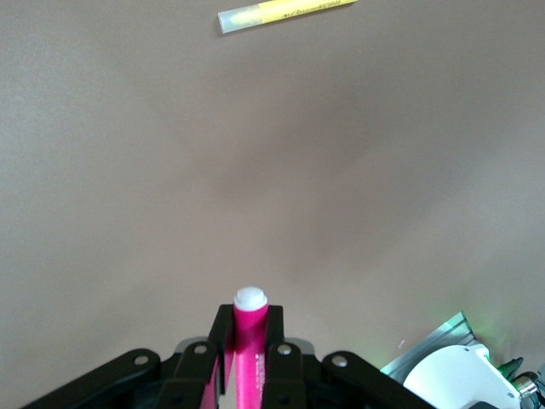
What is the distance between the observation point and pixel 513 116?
403 millimetres

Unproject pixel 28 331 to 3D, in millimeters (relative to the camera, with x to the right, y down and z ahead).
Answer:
(-251, 129, 334)

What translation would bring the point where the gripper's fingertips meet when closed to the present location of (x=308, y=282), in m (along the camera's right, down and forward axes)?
(0.053, 0.035, 0.246)

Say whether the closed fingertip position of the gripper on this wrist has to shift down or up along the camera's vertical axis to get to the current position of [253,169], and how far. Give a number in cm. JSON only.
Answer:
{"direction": "up", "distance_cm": 9.7}

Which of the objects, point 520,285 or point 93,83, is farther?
point 520,285

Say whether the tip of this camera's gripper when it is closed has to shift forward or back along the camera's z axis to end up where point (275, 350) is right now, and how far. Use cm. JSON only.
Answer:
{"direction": "back", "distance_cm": 4.6}

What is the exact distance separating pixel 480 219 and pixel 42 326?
547 mm

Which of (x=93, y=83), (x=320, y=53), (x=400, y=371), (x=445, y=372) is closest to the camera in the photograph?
(x=93, y=83)

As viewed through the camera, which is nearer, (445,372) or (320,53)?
(320,53)

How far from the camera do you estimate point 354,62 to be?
324 millimetres

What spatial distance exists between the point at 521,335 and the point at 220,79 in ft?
2.184

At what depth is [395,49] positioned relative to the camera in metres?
0.331

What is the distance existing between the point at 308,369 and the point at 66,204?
28.0 cm

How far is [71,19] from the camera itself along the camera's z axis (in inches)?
9.91

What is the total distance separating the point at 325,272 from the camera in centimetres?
41.1

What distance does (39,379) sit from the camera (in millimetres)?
357

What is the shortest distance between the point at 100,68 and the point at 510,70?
1.417 ft

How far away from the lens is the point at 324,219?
1.252ft

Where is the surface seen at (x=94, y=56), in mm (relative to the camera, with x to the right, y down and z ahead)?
(-145, -121, 264)

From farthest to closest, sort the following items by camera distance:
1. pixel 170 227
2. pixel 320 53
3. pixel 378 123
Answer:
1. pixel 378 123
2. pixel 170 227
3. pixel 320 53

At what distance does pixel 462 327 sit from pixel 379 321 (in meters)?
0.170

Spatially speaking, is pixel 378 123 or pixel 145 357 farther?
pixel 378 123

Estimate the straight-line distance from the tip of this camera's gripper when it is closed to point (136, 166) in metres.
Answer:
0.206

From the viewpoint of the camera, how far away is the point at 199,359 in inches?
4.43

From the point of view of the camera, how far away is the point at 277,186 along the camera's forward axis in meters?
0.350

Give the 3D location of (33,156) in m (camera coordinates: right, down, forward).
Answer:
(-0.205, -0.042, 0.278)

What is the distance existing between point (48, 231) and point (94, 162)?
3.16 inches
